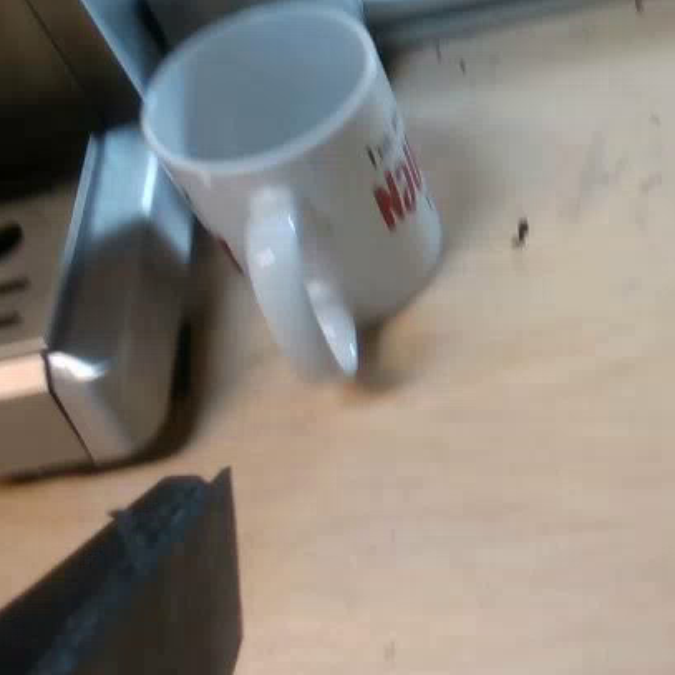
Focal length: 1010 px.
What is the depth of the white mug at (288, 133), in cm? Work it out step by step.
Physical size ~ 12.0 cm
Opposite edges: (217, 23), (399, 306)
Size in pixels = sqrt((399 - 217)**2 + (306 - 23)**2) = 336 px
Depth = focal length * physical size / size in pixels = 1010 * 12.0 / 336 = 36.1 cm
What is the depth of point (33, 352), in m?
0.332
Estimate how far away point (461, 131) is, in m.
0.441
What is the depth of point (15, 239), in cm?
37.6
